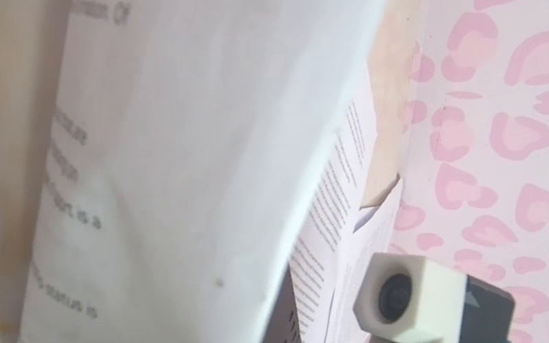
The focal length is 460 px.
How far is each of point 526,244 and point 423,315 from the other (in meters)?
0.60

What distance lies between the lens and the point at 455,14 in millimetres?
583

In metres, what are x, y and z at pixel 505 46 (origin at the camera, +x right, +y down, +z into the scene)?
(0.242, -0.122, 0.585)

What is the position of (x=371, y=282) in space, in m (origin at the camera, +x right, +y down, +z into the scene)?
(0.039, 0.045, 0.204)

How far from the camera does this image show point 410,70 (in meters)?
0.60

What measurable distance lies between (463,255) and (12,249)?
29.11 inches

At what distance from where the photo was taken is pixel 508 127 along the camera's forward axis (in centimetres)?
62.9

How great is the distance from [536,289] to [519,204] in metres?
0.14

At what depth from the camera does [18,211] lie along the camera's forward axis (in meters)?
0.10

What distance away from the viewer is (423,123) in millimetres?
662

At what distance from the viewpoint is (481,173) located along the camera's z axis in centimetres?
67.3

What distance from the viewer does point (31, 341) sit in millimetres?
98

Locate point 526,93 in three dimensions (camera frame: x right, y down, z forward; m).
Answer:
(0.274, -0.077, 0.603)

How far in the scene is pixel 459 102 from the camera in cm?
63.3

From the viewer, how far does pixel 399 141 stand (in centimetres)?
63.3
